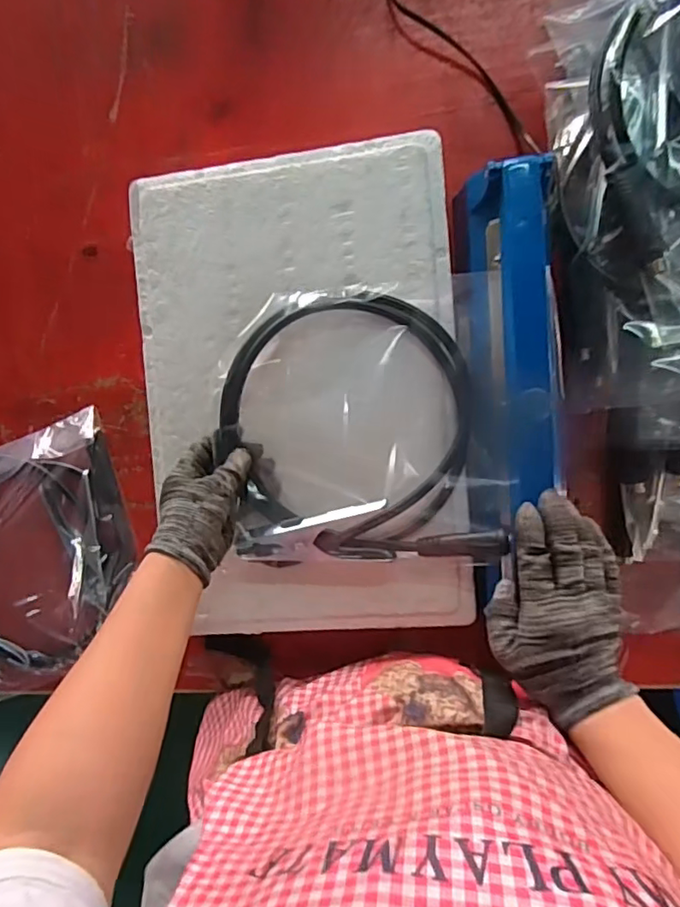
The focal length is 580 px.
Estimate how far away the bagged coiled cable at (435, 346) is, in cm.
49.4
